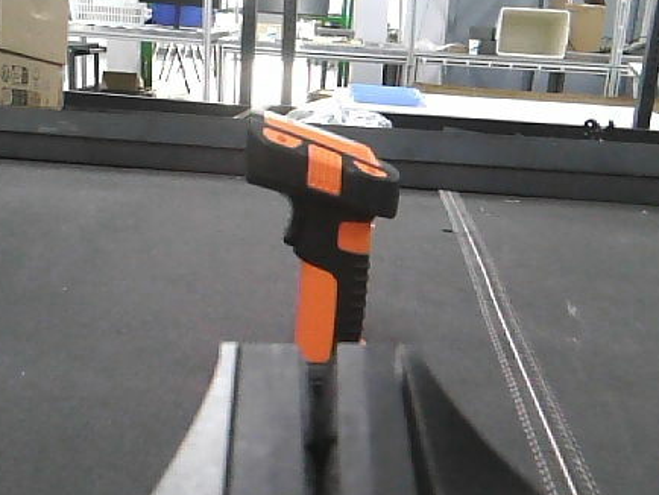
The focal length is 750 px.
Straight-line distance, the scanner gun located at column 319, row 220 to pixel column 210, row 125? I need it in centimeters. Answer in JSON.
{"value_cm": 63.7}

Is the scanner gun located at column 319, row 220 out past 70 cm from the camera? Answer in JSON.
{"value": false}

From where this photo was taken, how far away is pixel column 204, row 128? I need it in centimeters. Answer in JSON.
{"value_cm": 104.3}

